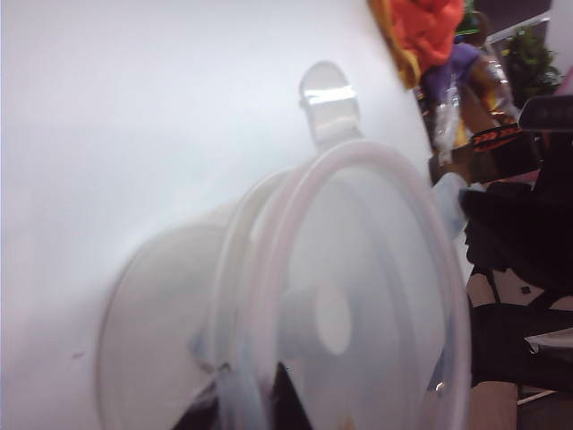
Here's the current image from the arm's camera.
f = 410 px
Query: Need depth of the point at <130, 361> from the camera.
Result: Its depth is about 16.9 centimetres.
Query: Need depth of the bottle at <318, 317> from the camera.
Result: Its depth is about 16.5 centimetres.
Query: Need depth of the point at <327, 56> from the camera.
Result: Its depth is about 43.2 centimetres.
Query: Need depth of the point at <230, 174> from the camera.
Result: Its depth is about 25.4 centimetres.
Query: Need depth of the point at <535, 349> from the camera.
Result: Its depth is about 145.4 centimetres.
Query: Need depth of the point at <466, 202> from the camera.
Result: Its depth is about 23.7 centimetres.
